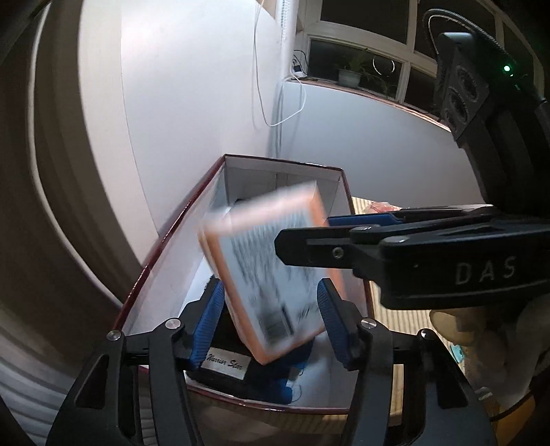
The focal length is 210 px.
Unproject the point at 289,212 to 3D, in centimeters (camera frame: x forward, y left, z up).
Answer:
(12.5, -1.1, 0.9)

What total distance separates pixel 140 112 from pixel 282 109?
62.6 centimetres

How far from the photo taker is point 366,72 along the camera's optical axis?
3.110ft

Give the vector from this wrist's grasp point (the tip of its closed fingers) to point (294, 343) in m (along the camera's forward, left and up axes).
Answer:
(0.011, -0.018, -0.053)

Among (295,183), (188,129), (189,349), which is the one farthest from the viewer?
(295,183)

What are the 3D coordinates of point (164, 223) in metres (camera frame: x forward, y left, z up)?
(0.198, 0.109, 0.004)

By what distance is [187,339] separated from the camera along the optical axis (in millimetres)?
69

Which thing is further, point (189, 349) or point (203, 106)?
point (203, 106)

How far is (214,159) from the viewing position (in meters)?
0.293

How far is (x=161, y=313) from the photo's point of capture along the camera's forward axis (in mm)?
183

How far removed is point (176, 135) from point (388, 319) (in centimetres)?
33.2

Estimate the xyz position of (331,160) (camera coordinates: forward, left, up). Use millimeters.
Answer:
(732, -223, 248)

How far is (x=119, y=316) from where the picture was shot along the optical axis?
0.387 feet

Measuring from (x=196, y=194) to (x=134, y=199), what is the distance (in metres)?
0.099

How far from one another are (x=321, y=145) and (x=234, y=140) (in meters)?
0.450

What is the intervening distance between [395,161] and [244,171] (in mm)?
631

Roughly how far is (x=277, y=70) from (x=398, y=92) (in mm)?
1068

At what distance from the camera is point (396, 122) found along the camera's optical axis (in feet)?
1.880

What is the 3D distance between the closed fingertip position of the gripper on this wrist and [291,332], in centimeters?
4.5

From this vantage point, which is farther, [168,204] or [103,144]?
[168,204]

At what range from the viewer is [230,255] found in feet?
0.374

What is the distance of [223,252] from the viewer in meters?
0.112

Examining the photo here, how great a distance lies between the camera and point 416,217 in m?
0.112

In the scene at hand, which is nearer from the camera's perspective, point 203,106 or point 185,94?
point 185,94

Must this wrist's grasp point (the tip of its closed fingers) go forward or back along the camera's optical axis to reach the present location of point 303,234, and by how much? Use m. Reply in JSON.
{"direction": "back", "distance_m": 0.032}

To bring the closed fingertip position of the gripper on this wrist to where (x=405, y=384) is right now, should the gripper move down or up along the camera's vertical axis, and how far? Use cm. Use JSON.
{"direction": "down", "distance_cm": 2.7}

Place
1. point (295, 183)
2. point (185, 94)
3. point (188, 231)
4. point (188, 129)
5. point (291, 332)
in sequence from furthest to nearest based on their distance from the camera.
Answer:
point (295, 183) → point (188, 231) → point (188, 129) → point (185, 94) → point (291, 332)
